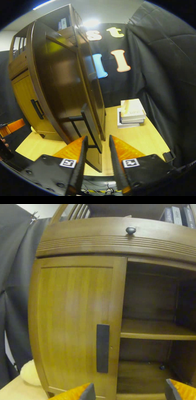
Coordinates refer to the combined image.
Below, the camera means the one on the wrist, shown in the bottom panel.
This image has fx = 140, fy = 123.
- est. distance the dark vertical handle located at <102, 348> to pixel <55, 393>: 171 millimeters
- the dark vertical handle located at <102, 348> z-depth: 190 millimeters
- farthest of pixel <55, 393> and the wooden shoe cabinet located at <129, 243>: Pixel <55, 393>
